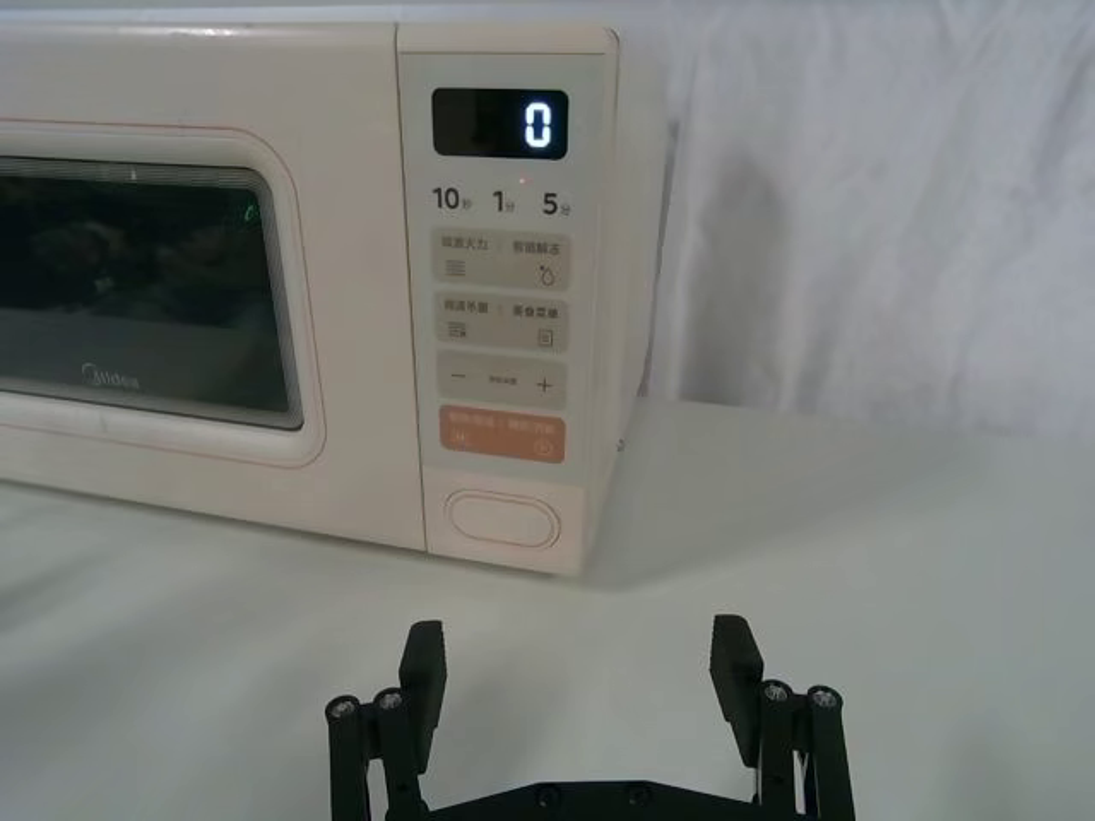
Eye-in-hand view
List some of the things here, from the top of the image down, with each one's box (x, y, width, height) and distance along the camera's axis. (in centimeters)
white curtain: [648, 0, 447, 440]; 54.5 cm
white microwave oven: [0, 10, 666, 563]; 28.8 cm

